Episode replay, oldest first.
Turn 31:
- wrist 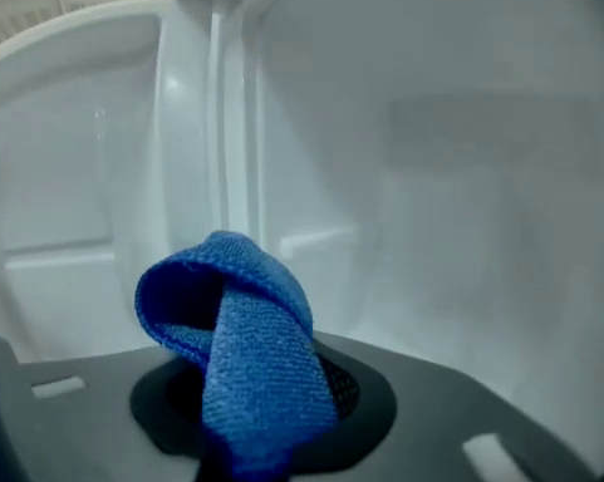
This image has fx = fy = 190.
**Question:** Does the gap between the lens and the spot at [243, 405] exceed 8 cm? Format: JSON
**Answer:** {"value": false}

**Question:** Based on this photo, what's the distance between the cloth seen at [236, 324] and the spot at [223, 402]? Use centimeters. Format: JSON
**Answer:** {"value_cm": 2.6}

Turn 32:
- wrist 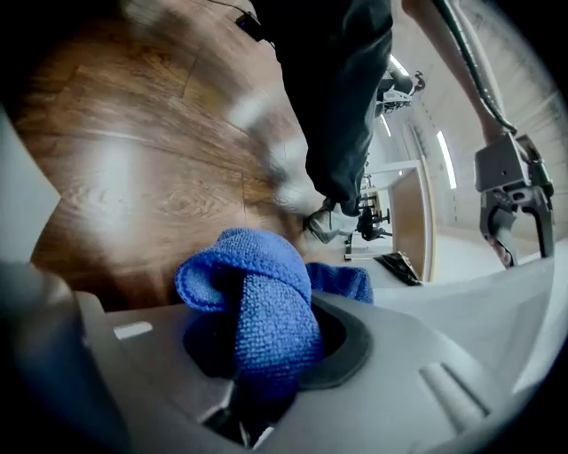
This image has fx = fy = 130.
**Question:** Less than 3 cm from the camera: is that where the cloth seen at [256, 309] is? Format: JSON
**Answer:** {"value": false}

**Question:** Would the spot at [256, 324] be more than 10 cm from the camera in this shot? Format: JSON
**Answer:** {"value": false}

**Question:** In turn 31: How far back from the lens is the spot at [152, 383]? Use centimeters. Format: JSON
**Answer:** {"value_cm": 4.5}

